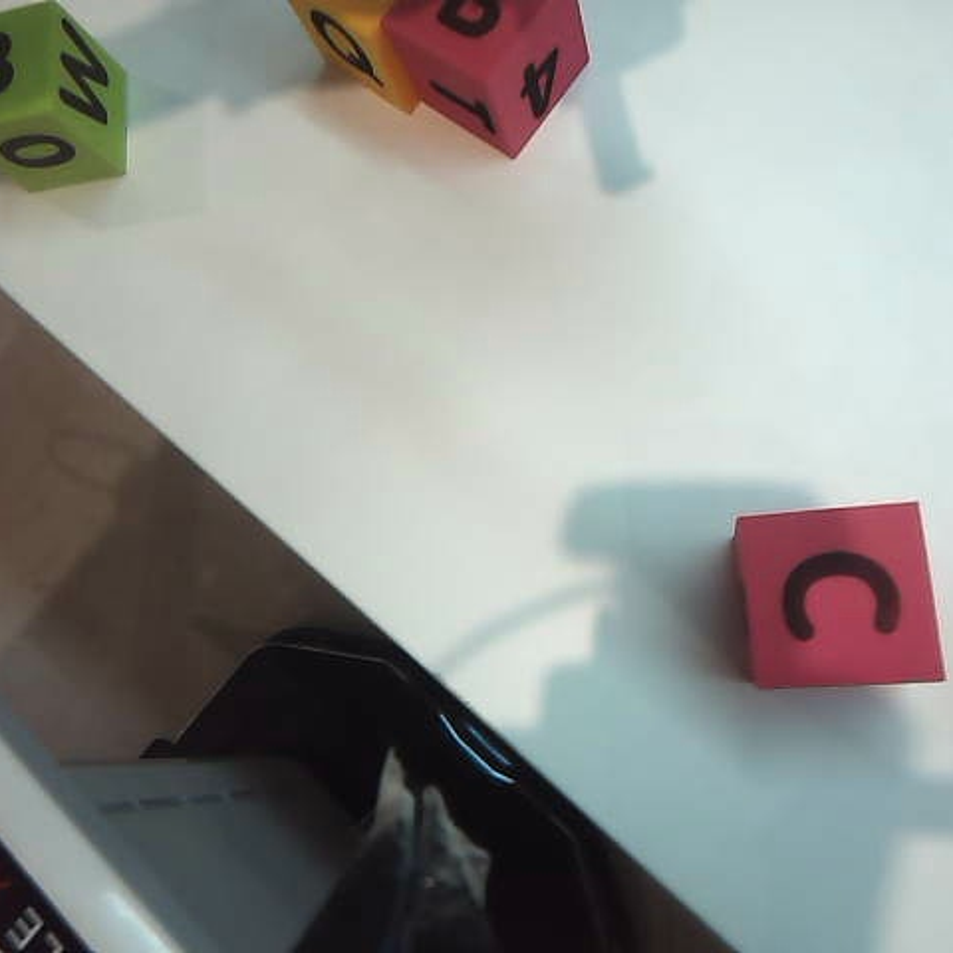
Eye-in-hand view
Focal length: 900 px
distance from camera to the lime-green cube at (x=36, y=90) = 35.9 cm
the yellow block sideways correction = 4.5 cm to the left
the magenta-red cube at (x=491, y=64) vertical alignment error from the gripper axis, hand camera = 3.8 cm up
